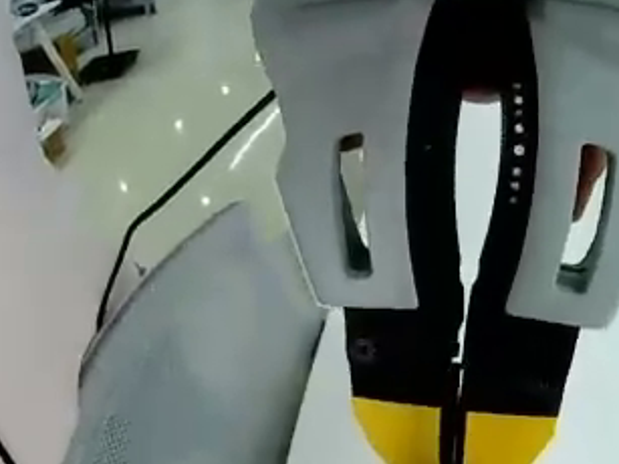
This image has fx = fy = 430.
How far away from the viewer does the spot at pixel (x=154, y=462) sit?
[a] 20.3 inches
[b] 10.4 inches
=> b
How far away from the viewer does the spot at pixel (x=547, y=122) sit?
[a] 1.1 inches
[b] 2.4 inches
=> b
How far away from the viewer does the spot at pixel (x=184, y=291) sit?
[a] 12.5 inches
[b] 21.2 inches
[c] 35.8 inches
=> a
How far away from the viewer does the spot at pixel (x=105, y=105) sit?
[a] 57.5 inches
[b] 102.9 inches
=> b
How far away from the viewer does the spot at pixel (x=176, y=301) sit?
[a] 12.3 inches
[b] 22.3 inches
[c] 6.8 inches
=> a
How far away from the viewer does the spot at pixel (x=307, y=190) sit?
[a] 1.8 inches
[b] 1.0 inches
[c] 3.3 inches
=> c
